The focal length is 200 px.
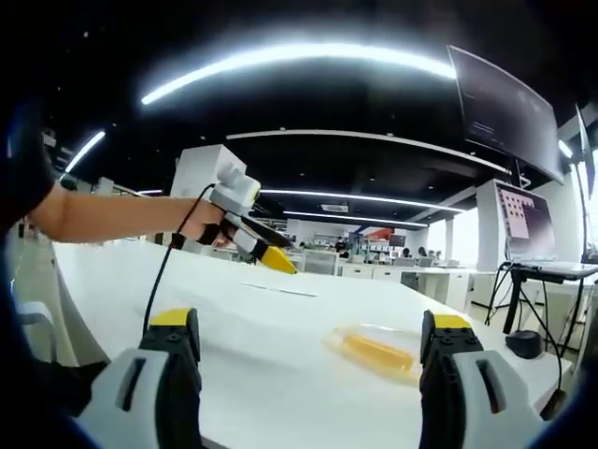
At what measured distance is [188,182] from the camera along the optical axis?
3.039m

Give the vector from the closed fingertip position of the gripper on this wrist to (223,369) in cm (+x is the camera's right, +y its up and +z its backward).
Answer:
(-10.8, -10.4, -3.6)

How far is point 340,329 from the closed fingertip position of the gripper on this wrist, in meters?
0.265

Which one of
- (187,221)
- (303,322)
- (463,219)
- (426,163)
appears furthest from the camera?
(463,219)

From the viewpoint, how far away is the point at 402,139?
2.557 metres

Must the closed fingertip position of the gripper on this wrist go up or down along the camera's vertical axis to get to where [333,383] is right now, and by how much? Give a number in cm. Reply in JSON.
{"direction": "down", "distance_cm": 11.8}

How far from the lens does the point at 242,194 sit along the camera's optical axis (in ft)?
0.932

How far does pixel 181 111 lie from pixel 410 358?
3626 millimetres

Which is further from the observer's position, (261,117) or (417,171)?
(417,171)

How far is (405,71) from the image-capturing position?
1.495 meters

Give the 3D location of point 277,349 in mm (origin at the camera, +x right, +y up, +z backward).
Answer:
(-46, -175, -243)

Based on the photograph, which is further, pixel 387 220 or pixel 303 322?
pixel 387 220

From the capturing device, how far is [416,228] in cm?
557.2

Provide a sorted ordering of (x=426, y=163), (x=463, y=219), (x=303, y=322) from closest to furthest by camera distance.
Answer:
(x=303, y=322) → (x=426, y=163) → (x=463, y=219)

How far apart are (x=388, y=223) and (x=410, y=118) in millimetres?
3742

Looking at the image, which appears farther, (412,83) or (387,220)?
(387,220)

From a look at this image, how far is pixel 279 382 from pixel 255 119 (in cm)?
324.0

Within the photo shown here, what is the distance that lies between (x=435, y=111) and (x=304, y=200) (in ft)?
13.455

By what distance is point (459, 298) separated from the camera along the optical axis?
2159 mm

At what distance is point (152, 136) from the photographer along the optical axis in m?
2.681

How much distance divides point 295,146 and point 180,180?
2288 mm

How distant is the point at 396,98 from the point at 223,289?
273.1 cm

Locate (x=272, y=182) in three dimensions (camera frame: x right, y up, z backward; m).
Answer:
(-0.987, 1.188, -5.032)

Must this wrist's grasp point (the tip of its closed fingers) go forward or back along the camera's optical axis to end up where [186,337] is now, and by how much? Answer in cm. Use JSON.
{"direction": "back", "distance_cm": 5.4}

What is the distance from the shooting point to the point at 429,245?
212.63 inches

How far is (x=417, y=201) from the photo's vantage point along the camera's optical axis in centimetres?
507.9

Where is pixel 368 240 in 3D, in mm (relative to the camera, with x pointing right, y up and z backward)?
(1712, -373, -5587)
